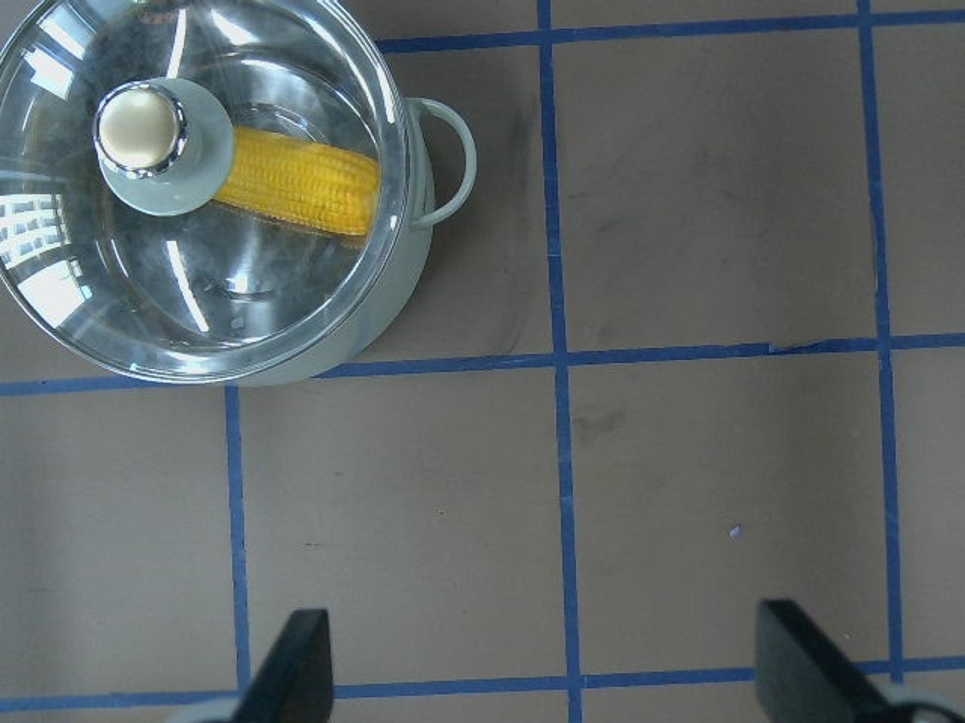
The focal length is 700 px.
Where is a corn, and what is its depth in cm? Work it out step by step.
Position in the image: (290, 179)
Edges: (290, 222), (310, 142)
Span in the image = √((310 - 290)² + (222 - 142)²) = 82 px
True span ≈ 5.1 cm
Depth = focal length · true span / span in the image = 700 · 5.1 / 82 = 43.5 cm
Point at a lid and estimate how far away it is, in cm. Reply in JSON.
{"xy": [189, 286], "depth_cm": 44.5}
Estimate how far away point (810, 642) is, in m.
0.13
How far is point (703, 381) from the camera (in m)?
0.51
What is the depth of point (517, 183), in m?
0.51
